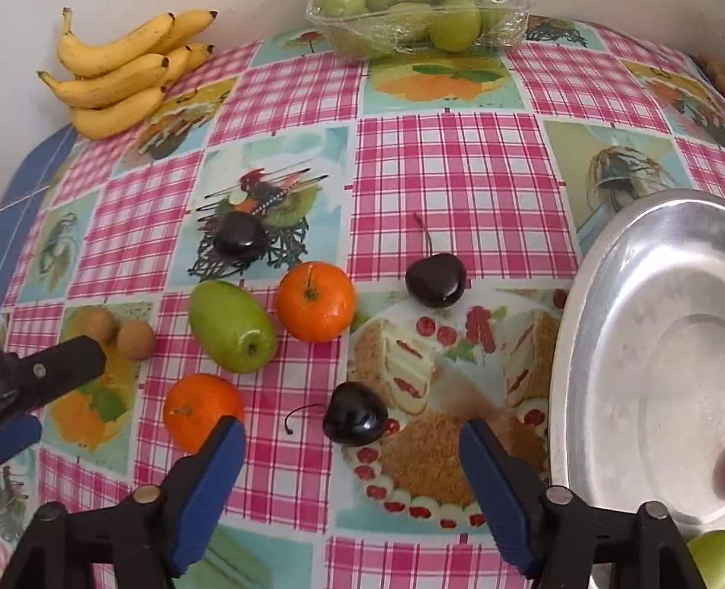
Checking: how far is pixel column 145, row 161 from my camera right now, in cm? 28.0cm
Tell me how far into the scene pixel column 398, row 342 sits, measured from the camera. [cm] 17.1cm
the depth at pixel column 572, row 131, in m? 0.201m
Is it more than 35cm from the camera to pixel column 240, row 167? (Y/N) N
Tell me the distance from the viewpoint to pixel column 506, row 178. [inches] 7.7in
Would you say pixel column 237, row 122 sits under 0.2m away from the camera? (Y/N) N
